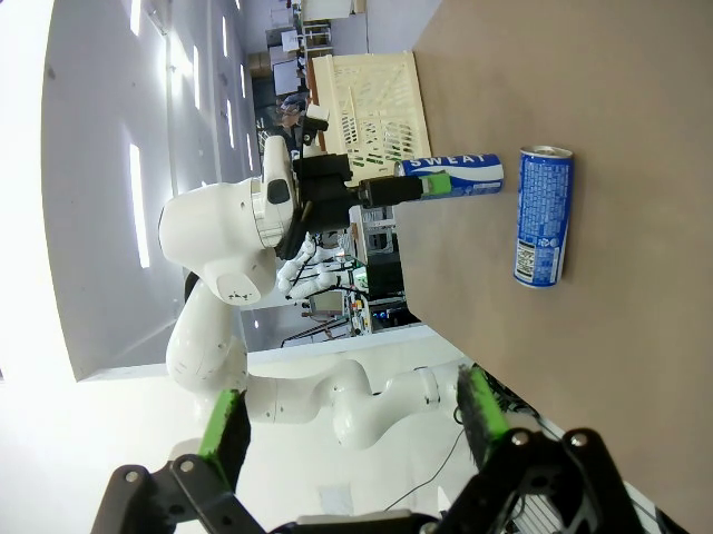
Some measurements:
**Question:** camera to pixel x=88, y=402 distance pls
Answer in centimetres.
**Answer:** 183.9 cm.

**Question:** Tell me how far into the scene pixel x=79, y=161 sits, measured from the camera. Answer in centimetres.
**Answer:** 208.6 cm.

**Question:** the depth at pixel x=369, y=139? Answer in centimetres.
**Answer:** 69.9 cm.

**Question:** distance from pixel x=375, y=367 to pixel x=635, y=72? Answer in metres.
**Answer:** 1.728 m.

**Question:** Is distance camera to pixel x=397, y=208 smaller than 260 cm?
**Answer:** Yep.

